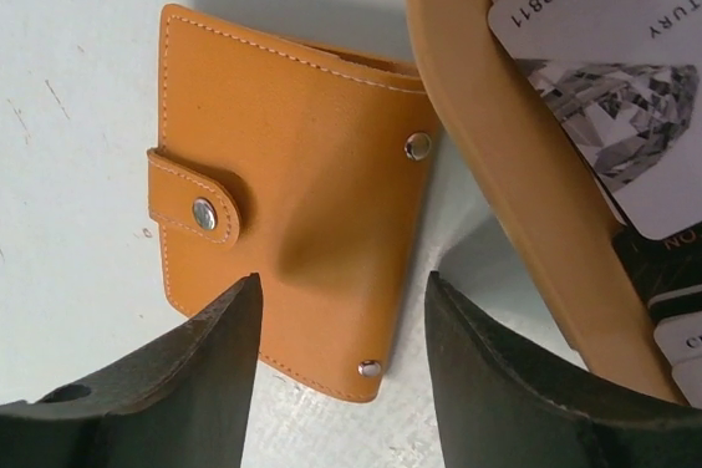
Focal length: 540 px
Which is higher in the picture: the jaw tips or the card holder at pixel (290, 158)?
The card holder at pixel (290, 158)
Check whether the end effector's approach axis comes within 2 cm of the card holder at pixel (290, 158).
No
